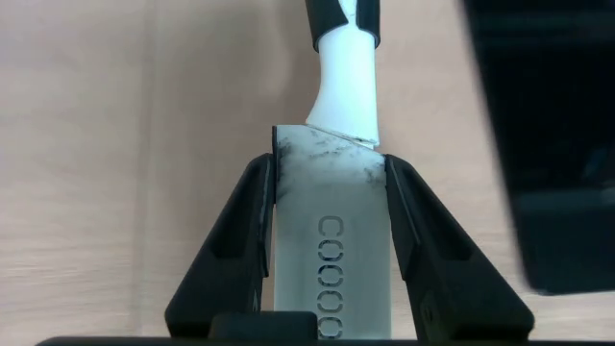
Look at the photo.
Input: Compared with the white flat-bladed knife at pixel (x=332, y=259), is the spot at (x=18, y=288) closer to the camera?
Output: no
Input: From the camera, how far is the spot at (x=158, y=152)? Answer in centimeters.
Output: 18.0
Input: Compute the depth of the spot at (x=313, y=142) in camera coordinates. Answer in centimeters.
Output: 12.6
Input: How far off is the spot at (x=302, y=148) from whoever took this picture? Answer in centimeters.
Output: 12.6
